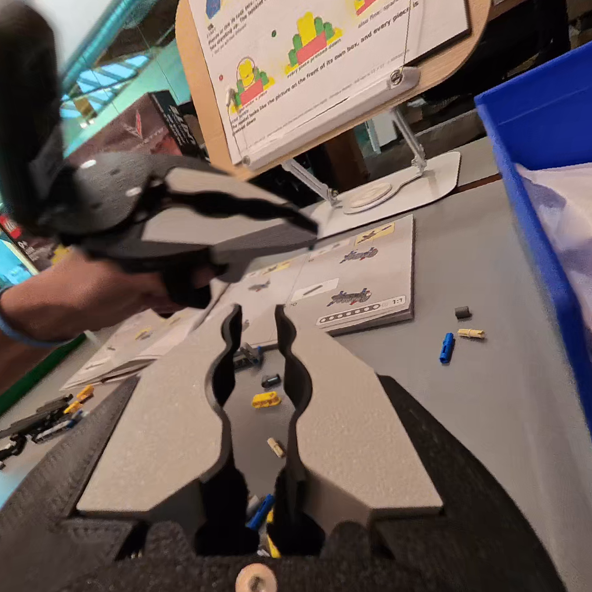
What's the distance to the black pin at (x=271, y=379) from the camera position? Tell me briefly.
About 28.0 cm from the camera.
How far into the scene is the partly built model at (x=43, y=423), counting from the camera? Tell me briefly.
The partly built model at (x=43, y=423) sits about 41.5 cm away.
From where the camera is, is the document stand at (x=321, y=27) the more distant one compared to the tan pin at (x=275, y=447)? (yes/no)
Yes.
